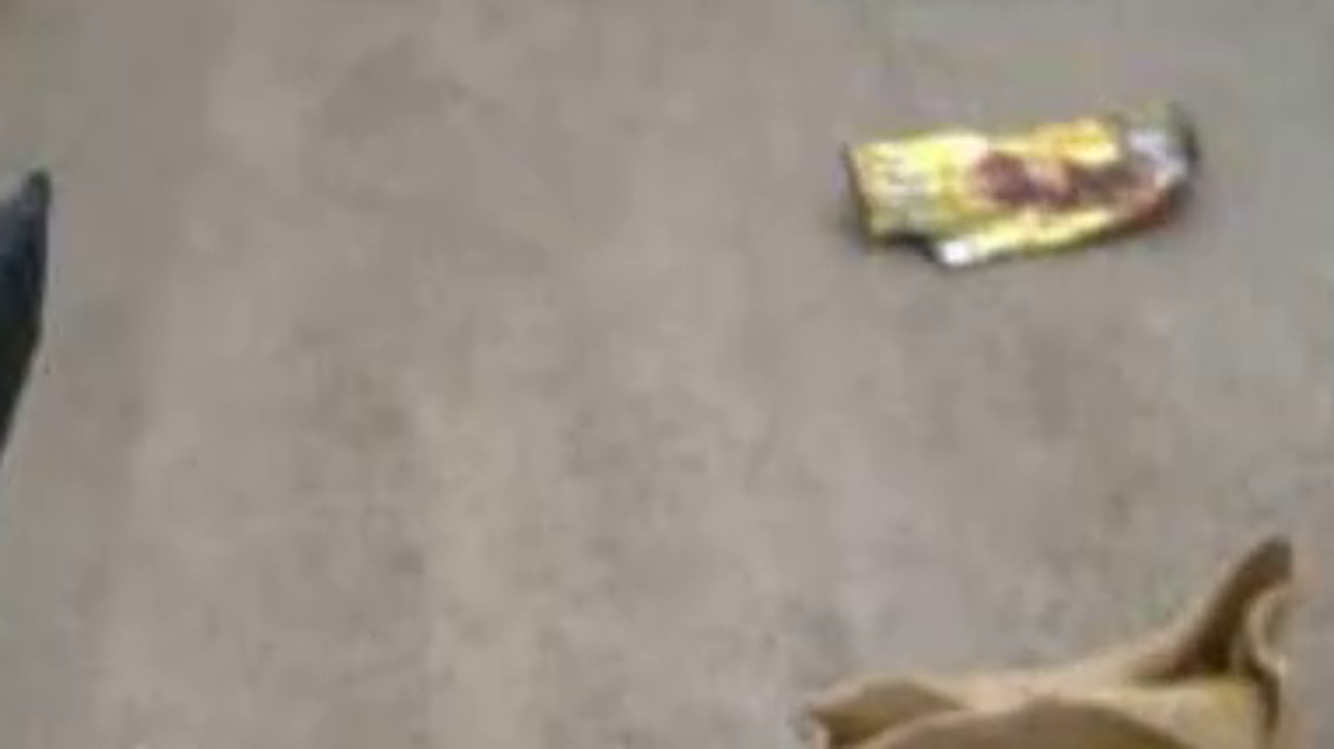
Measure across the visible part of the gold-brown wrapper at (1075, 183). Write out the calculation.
True size ≈ 18.2 cm
Edge pixels: (860, 210), (1194, 169)
Size in pixels = √((1194 - 860)² + (210 - 169)²) = 337 px
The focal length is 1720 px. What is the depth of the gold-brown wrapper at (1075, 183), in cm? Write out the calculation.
Distance from the camera = focal length × true size / size in pixels = 1720 × 18.2 / 337 = 92.9 cm
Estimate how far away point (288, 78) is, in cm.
109.4
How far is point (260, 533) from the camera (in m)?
0.766
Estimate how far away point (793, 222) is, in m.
0.941
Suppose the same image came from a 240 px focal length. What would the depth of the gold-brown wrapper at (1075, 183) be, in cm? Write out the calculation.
Distance from the camera = focal length × true size / size in pixels = 240 × 18.2 / 337 = 13.0 cm
